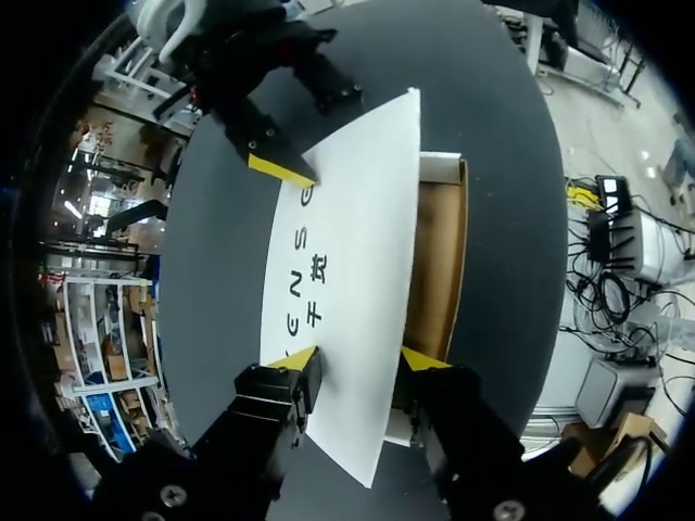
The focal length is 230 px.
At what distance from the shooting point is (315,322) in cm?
12.3

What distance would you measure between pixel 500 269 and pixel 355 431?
0.471 feet

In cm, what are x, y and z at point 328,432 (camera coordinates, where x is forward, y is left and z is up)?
(11.5, 1.8, -10.2)

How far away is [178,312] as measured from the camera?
0.349 metres

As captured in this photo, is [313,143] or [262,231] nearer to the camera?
[313,143]

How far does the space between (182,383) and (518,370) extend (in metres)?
0.595

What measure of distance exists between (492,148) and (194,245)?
1.431ft

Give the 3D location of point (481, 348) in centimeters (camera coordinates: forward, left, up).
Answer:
(14.6, -9.3, -6.0)

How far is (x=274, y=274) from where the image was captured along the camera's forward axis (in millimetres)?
162

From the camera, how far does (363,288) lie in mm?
102

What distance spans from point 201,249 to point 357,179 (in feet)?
1.066

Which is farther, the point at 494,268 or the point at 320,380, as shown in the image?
the point at 494,268

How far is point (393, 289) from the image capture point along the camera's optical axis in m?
0.091

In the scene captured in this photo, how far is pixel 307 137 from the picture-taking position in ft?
0.752

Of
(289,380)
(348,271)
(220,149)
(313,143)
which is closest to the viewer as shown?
(289,380)

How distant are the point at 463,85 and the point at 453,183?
0.128 m

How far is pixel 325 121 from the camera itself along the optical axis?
0.221 metres

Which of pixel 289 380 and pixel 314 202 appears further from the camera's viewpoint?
pixel 314 202

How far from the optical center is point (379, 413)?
0.089 m

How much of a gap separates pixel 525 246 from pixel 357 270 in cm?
13.0

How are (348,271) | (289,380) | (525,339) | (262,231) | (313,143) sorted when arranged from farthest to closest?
1. (262,231)
2. (313,143)
3. (525,339)
4. (348,271)
5. (289,380)

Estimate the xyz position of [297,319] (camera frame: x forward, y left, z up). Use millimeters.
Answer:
(136, 37, -32)

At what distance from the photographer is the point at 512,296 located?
0.140 meters
